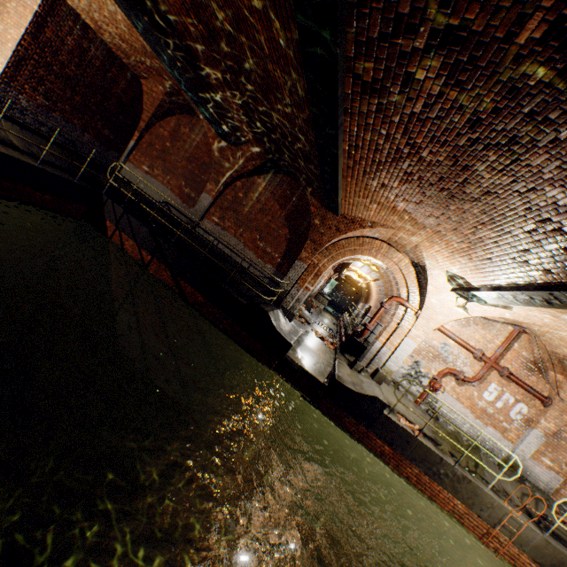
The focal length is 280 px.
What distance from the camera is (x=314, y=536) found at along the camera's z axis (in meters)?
8.70

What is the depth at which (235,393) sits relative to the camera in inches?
374

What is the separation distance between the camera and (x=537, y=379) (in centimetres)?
979

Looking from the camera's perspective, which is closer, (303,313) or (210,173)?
(210,173)

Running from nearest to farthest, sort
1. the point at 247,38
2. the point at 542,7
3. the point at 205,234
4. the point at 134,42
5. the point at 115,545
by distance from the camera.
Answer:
1. the point at 542,7
2. the point at 247,38
3. the point at 115,545
4. the point at 134,42
5. the point at 205,234

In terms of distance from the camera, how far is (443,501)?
8.23 m

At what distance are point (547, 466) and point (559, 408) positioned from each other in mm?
2132

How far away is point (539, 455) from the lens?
972cm

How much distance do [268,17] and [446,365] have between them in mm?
11108

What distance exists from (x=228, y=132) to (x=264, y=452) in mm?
11123

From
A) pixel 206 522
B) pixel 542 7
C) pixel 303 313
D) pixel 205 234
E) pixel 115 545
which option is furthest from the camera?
pixel 303 313

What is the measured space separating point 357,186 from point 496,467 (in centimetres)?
1063

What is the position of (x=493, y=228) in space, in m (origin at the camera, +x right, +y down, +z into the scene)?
(3.80, -1.00, 5.14)

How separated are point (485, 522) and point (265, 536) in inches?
246

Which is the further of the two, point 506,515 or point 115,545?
point 506,515

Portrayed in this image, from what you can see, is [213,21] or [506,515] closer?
[213,21]

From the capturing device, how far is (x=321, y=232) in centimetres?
1084

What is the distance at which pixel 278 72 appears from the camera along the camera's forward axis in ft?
16.2

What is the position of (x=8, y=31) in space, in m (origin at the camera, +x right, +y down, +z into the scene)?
(-7.98, -7.31, 8.23)

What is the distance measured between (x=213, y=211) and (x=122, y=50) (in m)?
6.11

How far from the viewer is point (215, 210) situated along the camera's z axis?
1223 cm

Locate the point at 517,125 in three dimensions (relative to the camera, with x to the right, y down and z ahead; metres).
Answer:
(2.56, -1.72, 3.09)

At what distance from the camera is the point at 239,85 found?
674 centimetres
